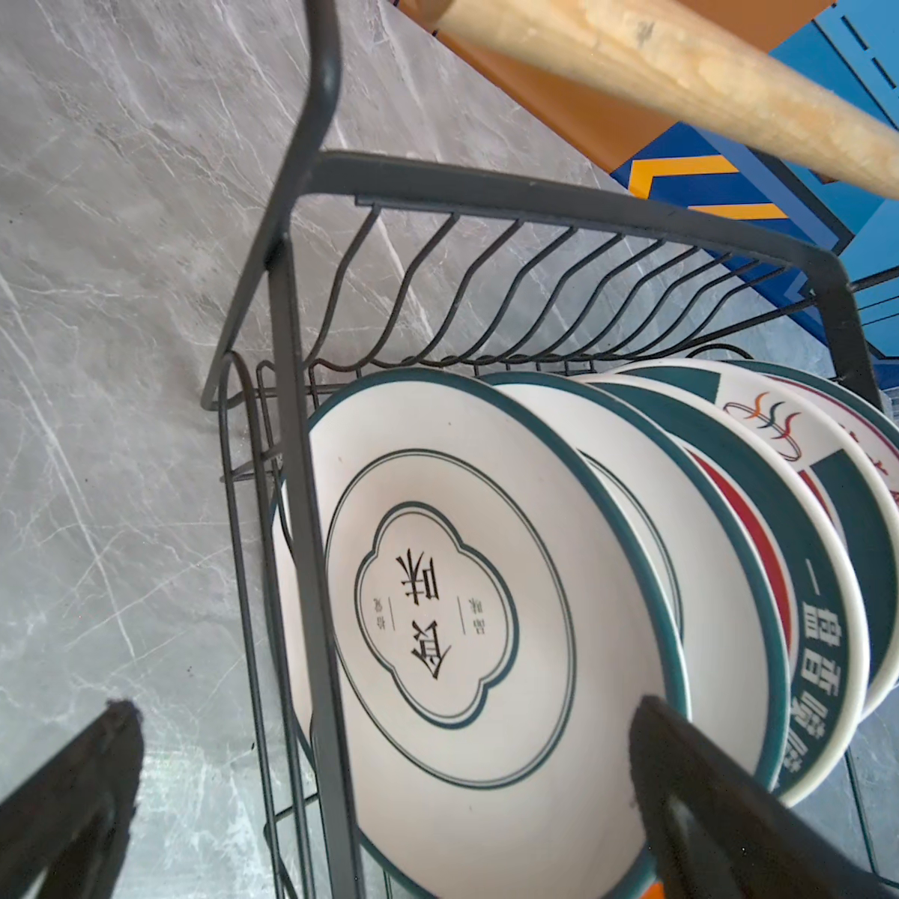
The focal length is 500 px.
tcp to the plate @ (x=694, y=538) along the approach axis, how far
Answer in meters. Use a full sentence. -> The forward offset of the plate @ (x=694, y=538) from the gripper's fingertips along the approach axis is 0.060 meters.
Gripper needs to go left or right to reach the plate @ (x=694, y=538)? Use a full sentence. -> Measured against the claw, the plate @ (x=694, y=538) lies right.
